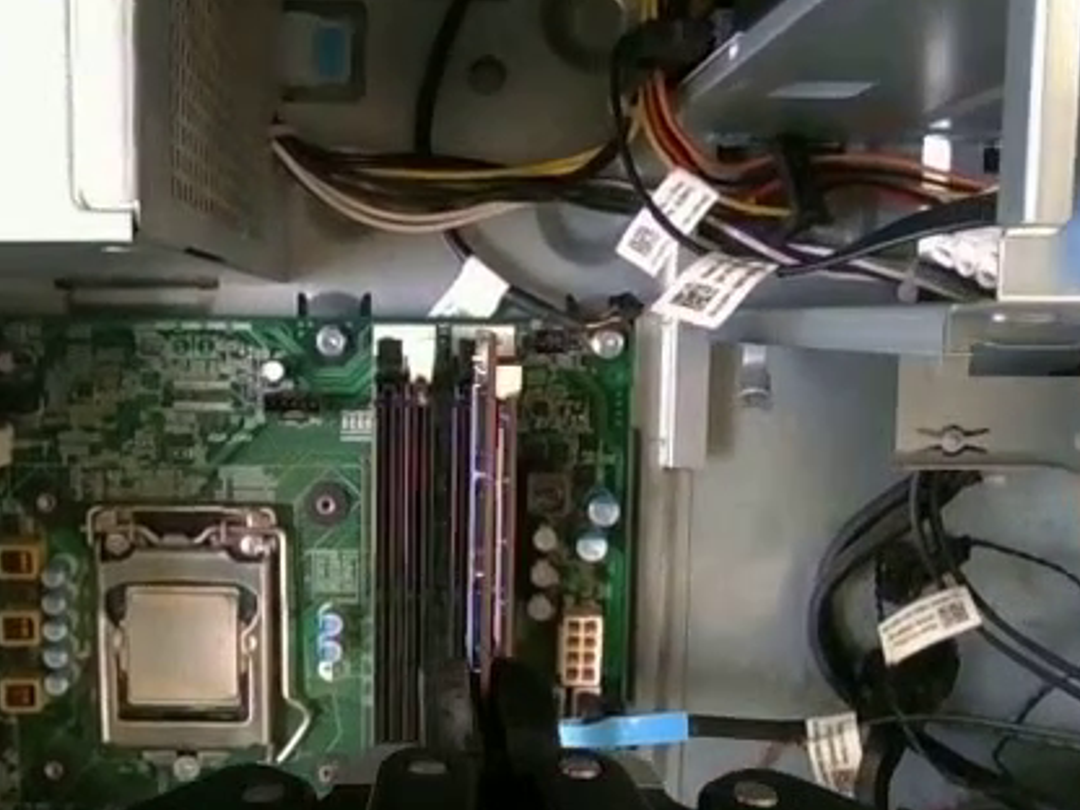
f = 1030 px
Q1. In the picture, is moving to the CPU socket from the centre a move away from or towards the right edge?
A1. away from

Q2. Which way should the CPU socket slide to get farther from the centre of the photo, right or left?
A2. left

